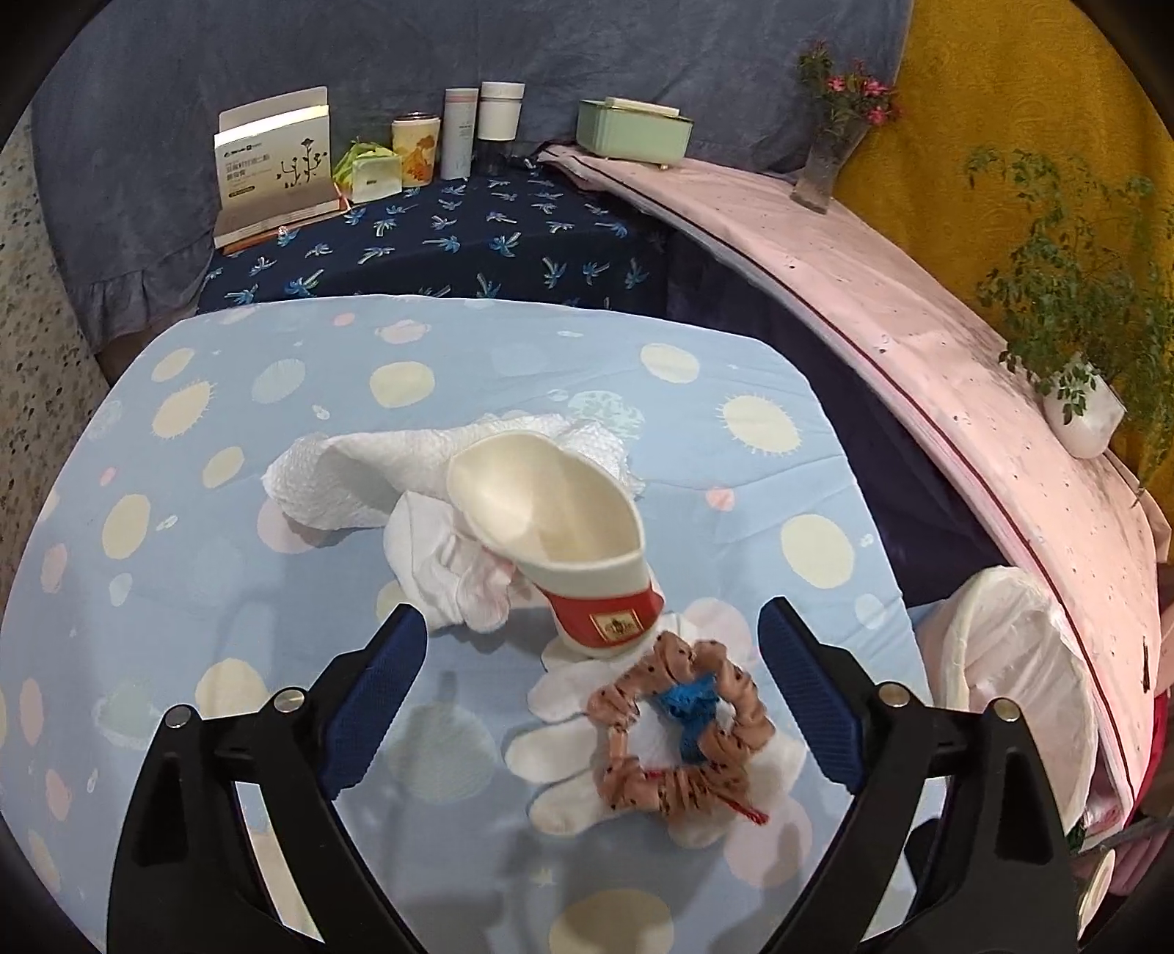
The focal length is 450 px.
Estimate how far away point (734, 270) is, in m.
0.49
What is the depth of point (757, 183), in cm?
82.2
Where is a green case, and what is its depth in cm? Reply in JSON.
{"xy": [609, 130], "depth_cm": 62.4}
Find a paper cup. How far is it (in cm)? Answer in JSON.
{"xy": [540, 505], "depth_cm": 14.3}
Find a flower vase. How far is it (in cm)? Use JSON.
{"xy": [833, 147], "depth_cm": 71.7}
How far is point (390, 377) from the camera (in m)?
0.28
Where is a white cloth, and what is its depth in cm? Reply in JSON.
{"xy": [344, 481], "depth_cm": 18.9}
